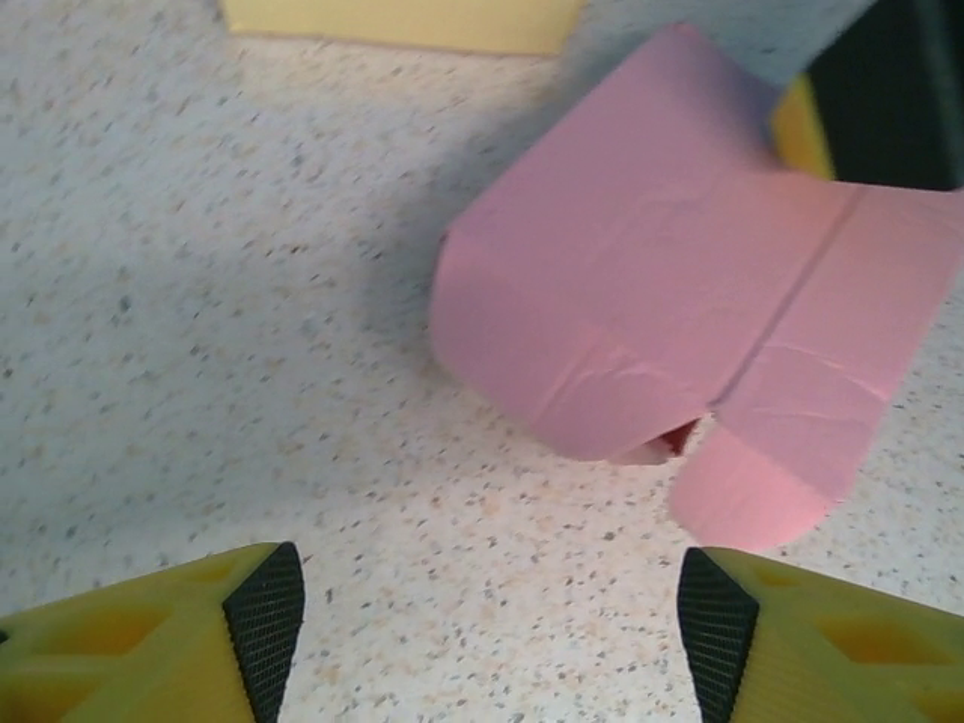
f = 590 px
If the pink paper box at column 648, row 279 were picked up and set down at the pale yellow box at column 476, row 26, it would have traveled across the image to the left.
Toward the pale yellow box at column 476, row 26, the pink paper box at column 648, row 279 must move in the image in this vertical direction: up.
